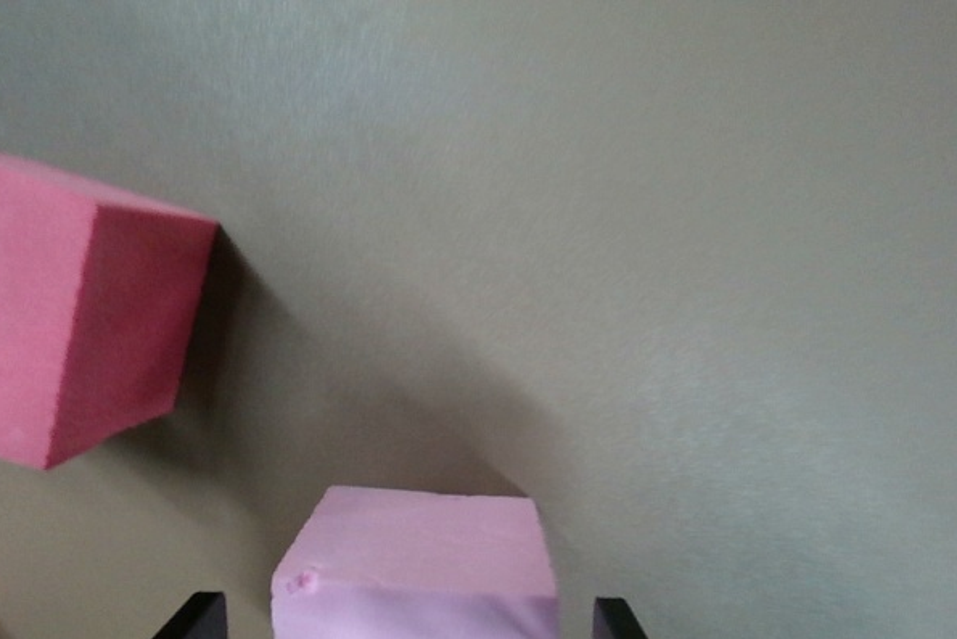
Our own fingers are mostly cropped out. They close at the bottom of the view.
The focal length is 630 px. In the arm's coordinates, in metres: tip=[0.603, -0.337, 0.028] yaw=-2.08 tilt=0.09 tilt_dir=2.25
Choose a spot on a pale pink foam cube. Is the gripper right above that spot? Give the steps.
Pale pink foam cube: at (417, 638)
Spot straight below the gripper: (411, 629)
Offset right in the picture ≈ 0.006 m
Offset up in the picture ≈ 0.020 m
Picture right, in the arm's axes = (cos(yaw), sin(yaw)) = (cos(-2.08), sin(-2.08)) = (-0.487, -0.873)
Picture up, in the arm's axes = (-sin(yaw), cos(yaw)) = (0.873, -0.487)
Move = offset right × picture right + offset up × picture up = 0.006 × (-0.487, -0.873) + 0.020 × (0.873, -0.487) = (0.015, -0.015) m
Goal = tip + move = (0.603, -0.337) + (0.015, -0.015) = (0.618, -0.352) m
Distance to move = √(0.015² + (-0.015)²) = 0.021 m
Lined up (within 0.02 m)? 0.021 ≥ 0.02, so no
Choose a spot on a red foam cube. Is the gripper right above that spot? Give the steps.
Red foam cube: at (50, 314)
Spot straight below the gripper: (411, 629)
Offset right in the picture ≈ -0.069 m
Offset up in the picture ≈ 0.085 m
Picture right, in the arm's axes = (cos(yaw), sin(yaw)) = (cos(-2.08), sin(-2.08)) = (-0.487, -0.873)
Picture up, in the arm's axes = (-sin(yaw), cos(yaw)) = (0.873, -0.487)
Move = offset right × picture right + offset up × picture up = -0.069 × (-0.487, -0.873) + 0.085 × (0.873, -0.487) = (0.108, 0.019) m
Goal = tip + move = (0.603, -0.337) + (0.108, 0.019) = (0.711, -0.318) m
Distance to move = √(0.108² + 0.019²) = 0.110 m
Lined up (within 0.02 m)? 0.110 ≥ 0.02, so no
